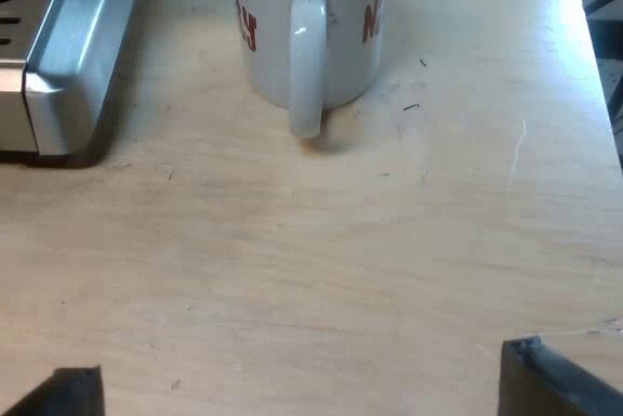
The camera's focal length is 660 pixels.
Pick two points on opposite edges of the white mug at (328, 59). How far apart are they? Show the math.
Real span ≈ 7.4 cm
Edge pixels: (244, 59), (379, 59)
Span in pixels = 379 - 244 = 135 px
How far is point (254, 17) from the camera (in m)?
0.334
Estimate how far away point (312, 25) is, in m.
0.295
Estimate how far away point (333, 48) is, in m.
0.338
